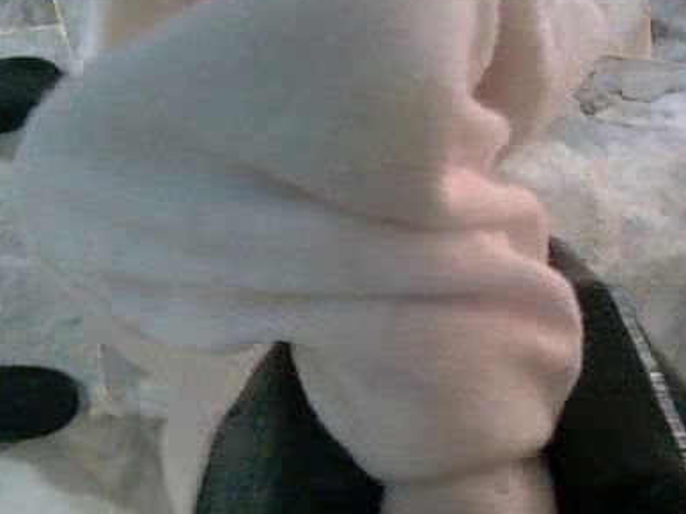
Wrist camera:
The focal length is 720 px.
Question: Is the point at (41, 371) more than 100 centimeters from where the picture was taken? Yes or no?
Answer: no

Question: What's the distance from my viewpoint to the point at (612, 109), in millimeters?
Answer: 888 millimeters

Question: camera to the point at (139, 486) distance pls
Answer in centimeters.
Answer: 71.9 centimeters

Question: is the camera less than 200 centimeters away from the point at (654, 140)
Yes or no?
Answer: yes

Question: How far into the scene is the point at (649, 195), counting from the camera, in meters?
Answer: 0.882 meters

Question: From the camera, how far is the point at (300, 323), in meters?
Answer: 0.061 meters

